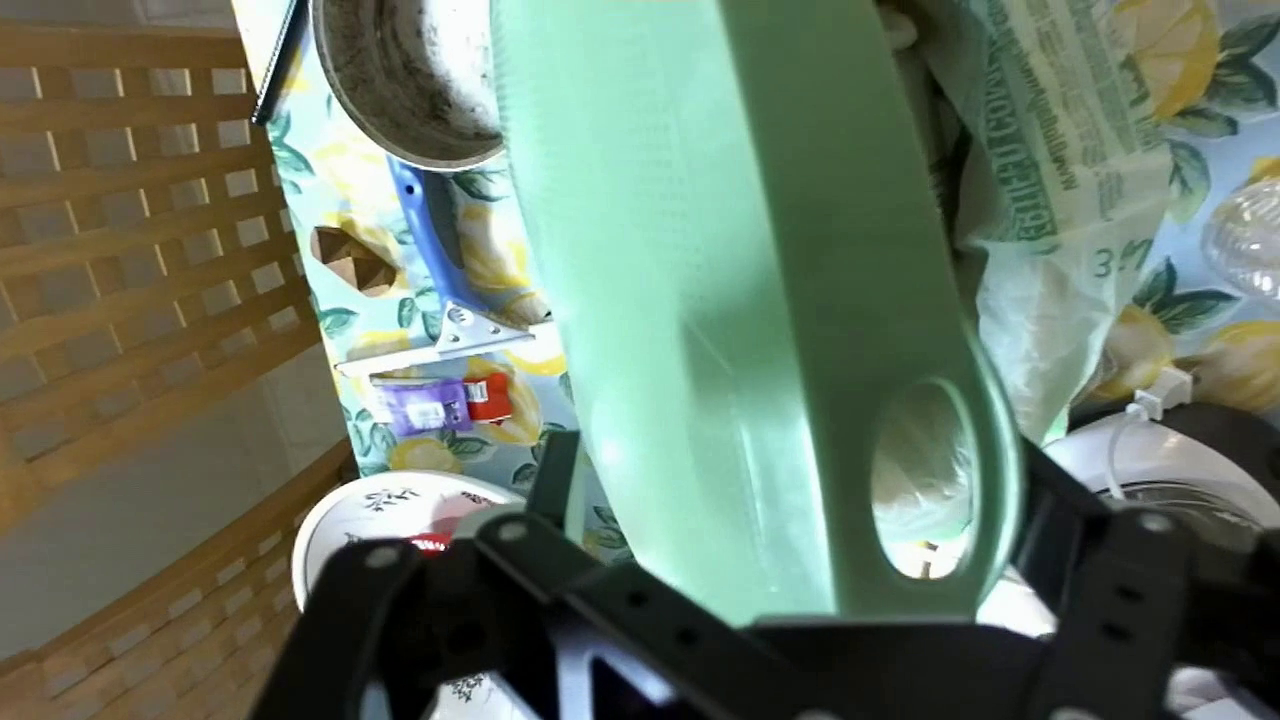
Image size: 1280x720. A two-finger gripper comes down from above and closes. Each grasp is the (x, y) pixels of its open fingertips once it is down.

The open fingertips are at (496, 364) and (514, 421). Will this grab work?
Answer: No

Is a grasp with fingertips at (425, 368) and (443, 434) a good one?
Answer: Yes

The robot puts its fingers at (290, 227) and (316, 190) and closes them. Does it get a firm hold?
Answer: No

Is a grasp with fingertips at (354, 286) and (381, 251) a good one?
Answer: Yes

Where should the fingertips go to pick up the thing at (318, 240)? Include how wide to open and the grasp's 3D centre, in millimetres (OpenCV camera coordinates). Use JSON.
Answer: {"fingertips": [[337, 284], [370, 229]], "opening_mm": 60, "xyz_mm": [-231, -85, 580]}

